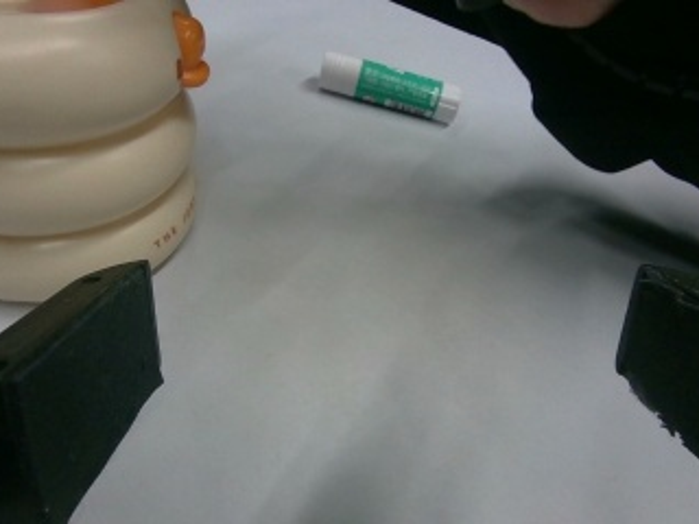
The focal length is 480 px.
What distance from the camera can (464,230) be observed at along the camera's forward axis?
0.843 ft

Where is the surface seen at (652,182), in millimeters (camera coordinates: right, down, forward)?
(221, -58, 347)

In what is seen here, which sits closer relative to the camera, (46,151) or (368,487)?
(46,151)

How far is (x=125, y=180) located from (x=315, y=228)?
101mm

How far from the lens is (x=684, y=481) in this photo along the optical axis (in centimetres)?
18.0

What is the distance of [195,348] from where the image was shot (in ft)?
0.563

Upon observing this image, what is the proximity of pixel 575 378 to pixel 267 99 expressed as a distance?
0.784 ft

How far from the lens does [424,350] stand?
0.640 ft

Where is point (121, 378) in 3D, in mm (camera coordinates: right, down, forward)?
(-37, 19, 76)

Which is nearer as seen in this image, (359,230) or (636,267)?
(359,230)

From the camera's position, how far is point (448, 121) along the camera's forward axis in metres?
0.332

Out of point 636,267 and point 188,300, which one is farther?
point 636,267

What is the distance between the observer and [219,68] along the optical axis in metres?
0.321

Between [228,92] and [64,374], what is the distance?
27.1 centimetres

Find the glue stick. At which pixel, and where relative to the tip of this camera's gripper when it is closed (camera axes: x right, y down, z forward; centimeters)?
(389, 88), offset (1.9, -12.4, 20.4)

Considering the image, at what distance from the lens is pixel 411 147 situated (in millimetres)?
305

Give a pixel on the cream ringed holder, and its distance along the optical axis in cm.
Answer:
(33, 164), 12.8 cm

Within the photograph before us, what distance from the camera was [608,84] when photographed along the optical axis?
7.92 inches

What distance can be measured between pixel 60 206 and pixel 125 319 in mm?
80
